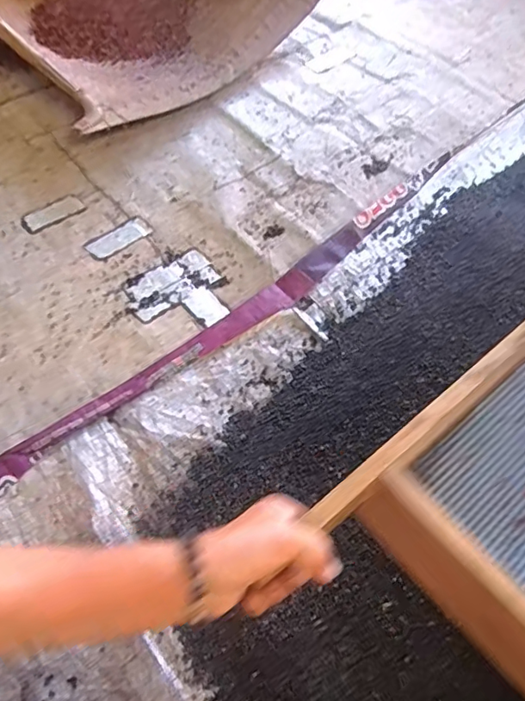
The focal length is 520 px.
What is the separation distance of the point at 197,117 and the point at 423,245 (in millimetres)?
542

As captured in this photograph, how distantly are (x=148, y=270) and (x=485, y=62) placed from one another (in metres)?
0.90

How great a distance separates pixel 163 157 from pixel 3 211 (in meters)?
0.30

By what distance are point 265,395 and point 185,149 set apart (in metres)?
0.56

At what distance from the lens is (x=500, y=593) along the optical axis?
13.51 inches

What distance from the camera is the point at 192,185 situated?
40.10 inches

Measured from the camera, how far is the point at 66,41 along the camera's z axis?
1218 millimetres

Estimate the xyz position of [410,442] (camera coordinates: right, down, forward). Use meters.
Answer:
(0.123, 0.077, 0.415)

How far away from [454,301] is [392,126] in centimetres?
49.2

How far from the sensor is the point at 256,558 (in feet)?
1.12

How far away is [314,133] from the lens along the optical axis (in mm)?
1089

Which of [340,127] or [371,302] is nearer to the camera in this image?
[371,302]

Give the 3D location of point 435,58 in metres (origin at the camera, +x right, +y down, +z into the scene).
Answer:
(0.389, -0.641, 1.192)

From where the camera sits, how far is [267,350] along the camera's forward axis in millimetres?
804

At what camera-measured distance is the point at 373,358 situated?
74.9cm

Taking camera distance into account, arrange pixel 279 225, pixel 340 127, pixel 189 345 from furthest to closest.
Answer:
pixel 340 127, pixel 279 225, pixel 189 345

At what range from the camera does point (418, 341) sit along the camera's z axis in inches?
29.44

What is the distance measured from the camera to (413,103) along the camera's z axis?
112.7cm

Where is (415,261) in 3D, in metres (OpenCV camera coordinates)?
(0.262, -0.147, 0.877)

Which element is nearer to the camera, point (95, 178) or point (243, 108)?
point (95, 178)

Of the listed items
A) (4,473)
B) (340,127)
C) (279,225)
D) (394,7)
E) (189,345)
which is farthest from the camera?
(394,7)

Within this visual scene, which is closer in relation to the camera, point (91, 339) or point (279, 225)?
point (91, 339)

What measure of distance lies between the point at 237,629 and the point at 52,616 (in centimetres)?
30.6
